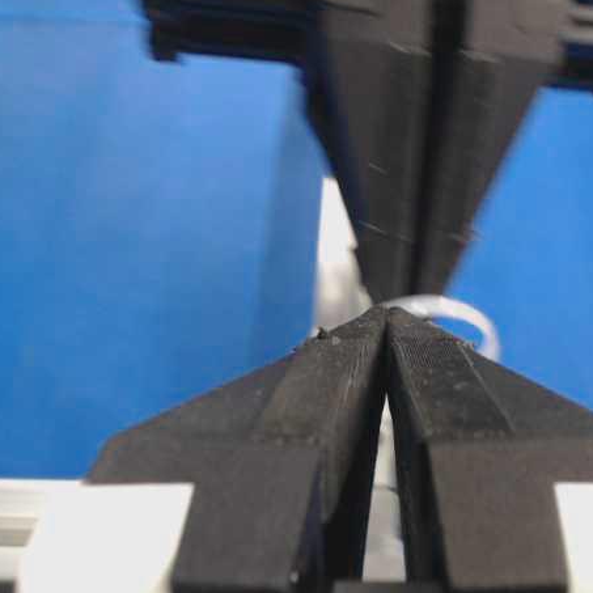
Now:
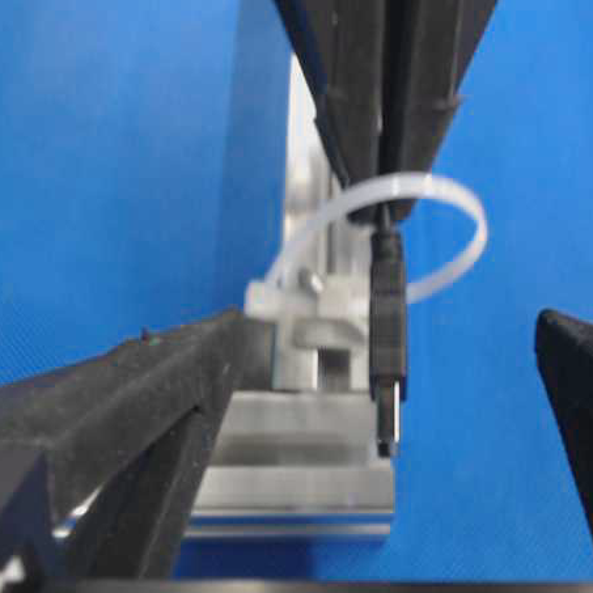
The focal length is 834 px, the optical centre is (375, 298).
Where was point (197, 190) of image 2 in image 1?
[234, 302]
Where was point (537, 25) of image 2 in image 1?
[542, 164]
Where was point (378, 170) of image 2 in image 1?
[404, 292]
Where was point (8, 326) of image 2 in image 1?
[61, 419]
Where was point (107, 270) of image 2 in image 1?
[152, 371]
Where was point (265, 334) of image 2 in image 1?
hidden
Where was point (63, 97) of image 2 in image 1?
[119, 216]
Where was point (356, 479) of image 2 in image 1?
[374, 568]
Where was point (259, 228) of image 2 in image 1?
[290, 338]
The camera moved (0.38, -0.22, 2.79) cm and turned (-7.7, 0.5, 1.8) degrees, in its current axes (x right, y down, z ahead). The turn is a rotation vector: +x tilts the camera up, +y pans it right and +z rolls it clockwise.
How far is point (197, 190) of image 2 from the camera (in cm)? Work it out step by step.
Same point in image 1: (234, 302)
Lens distortion: small
Corrected for the turn = (234, 302) rotated by (7.7, -0.5, -1.8) degrees = (224, 194)
Parallax in x = 224 - 197 = 27 px
Pixels from centre = 224 - 375 = -151 px
Depth = (focal length × move right - pixels from centre × move ahead) / parallax = (834 × 0.38 - (-151) × 2.79) / 27 = (316.92 - (-421.29)) / 27 = 738.21 / 27 = 27.3 cm
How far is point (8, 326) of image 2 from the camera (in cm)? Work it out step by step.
Same point in image 1: (61, 419)
Lens distortion: small
Corrected for the turn = (61, 419) rotated by (7.7, -0.5, -1.8) degrees = (58, 316)
Parallax in x = 58 - 8 = 50 px
Pixels from centre = 58 - 375 = -317 px
Depth = (focal length × move right - pixels from centre × move ahead) / parallax = (834 × 0.38 - (-317) × 2.79) / 50 = (316.92 - (-884.43)) / 50 = 1201.35 / 50 = 24.0 cm
